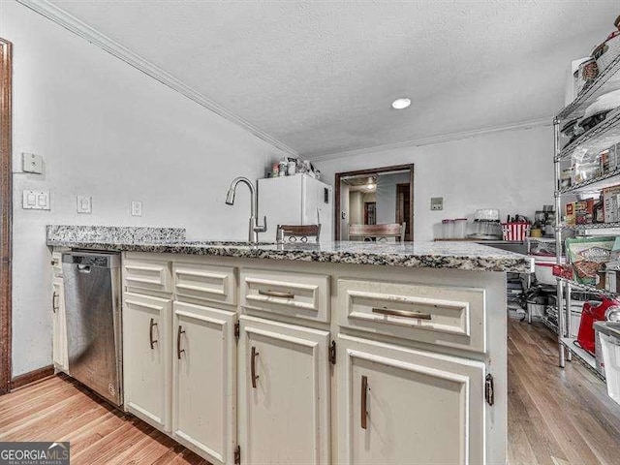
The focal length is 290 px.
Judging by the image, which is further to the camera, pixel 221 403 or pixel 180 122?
pixel 180 122

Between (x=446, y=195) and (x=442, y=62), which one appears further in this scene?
(x=446, y=195)

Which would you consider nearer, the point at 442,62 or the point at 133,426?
the point at 133,426

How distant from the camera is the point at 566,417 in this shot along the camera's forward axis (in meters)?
1.46

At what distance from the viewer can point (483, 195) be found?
380cm

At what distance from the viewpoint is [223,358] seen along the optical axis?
1005mm

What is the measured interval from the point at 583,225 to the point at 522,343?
3.83 ft

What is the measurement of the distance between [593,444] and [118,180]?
3148 mm

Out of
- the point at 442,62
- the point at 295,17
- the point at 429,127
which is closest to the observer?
the point at 295,17

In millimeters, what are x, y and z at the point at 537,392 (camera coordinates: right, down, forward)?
(1308, 923, 1680)

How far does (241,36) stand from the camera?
208 cm

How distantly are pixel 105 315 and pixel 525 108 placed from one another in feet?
13.5

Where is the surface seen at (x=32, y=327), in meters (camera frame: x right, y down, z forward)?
(-1.62, 0.56, 1.71)

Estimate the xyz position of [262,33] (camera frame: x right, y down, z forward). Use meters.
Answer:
(-0.34, -1.40, 2.05)

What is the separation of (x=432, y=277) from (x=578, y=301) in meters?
2.54

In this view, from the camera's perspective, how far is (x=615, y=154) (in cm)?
148

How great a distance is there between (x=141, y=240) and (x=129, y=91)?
1183 mm

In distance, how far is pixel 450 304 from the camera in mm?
667

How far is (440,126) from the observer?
365 centimetres

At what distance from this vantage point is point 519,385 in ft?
5.80

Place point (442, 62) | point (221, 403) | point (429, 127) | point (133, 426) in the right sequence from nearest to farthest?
point (221, 403)
point (133, 426)
point (442, 62)
point (429, 127)

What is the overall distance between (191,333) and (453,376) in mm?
884

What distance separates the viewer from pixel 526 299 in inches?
122
